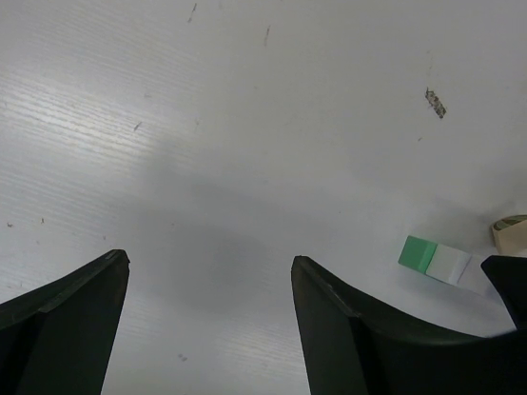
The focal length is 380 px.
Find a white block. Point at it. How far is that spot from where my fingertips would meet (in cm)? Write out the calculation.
Where the fingertips would meet: pixel (207, 261), depth ≈ 14.9 cm
White block: pixel (449, 261), depth ≈ 32.1 cm
Forward = object depth − fingertip depth = 32.1 − 14.9 = 17.2 cm
Right of the fingertips ≈ 20.3 cm
Down from the fingertips ≈ 1.9 cm
Straight-line distance = √(forward² + right² + down²) = √(17.2² + 20.3² + 1.9²) = 26.7 cm
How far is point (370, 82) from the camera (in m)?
0.34
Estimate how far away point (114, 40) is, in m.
0.29
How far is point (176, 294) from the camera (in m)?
0.34
